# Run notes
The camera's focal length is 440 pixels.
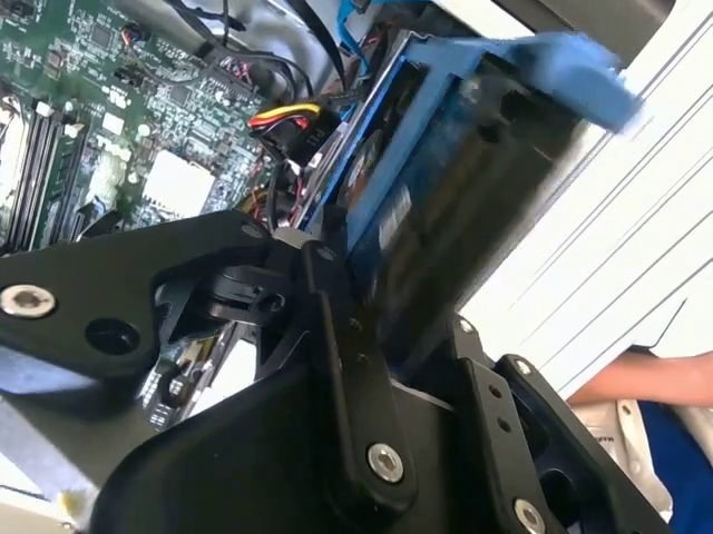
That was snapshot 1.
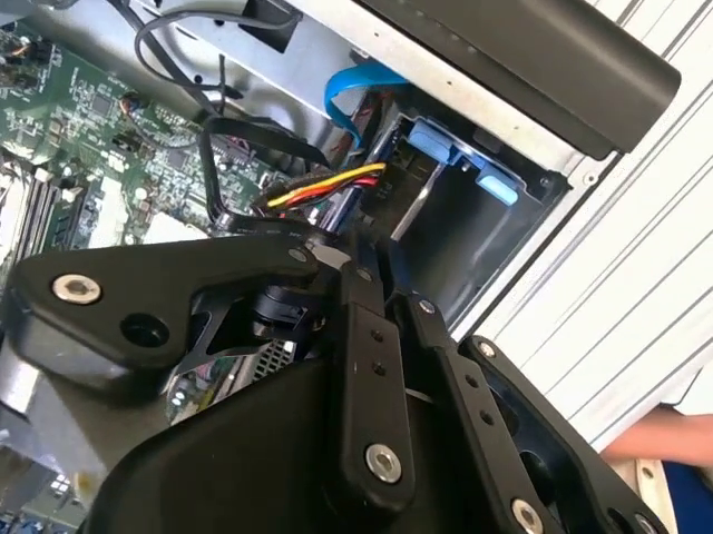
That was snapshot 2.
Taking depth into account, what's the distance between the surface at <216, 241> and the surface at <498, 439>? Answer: Looks like 70 millimeters.
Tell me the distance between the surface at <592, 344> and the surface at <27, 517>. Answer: Straight line: 474 millimeters.
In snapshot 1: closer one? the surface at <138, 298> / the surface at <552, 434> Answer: That's the surface at <138, 298>.
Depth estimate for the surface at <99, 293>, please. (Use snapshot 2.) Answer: It's roughly 69 millimeters from the lens.
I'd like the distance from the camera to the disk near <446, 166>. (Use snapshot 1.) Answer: Around 97 millimeters.
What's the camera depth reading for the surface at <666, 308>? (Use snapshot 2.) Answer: Looks like 368 millimeters.
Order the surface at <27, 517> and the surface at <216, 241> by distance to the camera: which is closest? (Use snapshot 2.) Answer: I'd say the surface at <216, 241>.
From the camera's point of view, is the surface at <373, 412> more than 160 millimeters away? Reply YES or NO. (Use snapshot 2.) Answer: NO
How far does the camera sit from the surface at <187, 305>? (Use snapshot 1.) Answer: Roughly 96 millimeters.
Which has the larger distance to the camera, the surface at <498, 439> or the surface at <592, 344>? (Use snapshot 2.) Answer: The surface at <592, 344> is the more distant one.
